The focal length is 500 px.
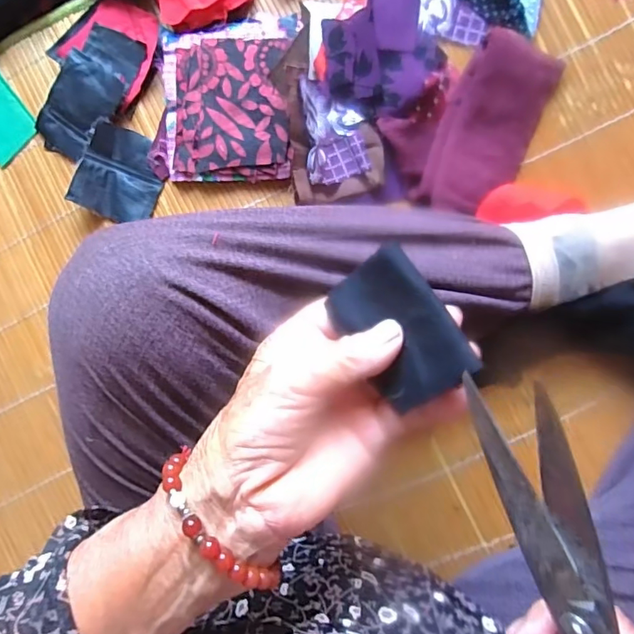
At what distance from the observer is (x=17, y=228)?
41.4 centimetres

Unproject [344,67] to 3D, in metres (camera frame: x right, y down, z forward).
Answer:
(0.021, -0.198, 0.375)

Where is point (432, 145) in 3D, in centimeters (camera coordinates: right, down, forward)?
(9.2, -13.9, 39.3)

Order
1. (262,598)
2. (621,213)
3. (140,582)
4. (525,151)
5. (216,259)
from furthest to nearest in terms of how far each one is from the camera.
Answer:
(525,151)
(621,213)
(262,598)
(216,259)
(140,582)

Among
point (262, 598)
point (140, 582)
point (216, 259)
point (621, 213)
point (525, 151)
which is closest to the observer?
point (140, 582)

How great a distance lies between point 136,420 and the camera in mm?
275

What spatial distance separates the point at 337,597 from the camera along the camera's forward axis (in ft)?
0.969

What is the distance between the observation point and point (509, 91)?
384 millimetres

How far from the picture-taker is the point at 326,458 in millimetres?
226

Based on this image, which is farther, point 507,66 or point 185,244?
point 507,66

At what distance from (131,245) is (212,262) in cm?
4.4

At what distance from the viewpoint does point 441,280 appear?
12.83 inches

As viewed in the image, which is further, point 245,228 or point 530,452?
point 530,452

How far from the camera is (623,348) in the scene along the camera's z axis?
39.6 centimetres

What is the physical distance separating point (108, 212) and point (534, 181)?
35.1cm

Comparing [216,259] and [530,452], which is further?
[530,452]

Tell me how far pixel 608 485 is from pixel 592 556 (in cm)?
24.5

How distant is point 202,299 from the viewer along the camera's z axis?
25.8 centimetres

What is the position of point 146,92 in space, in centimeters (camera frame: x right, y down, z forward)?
(-14.4, -19.0, 39.3)

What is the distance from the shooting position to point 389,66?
0.383 m

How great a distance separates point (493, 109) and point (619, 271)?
6.00 inches

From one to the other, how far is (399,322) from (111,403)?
161 mm

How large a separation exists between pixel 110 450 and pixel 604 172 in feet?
1.362
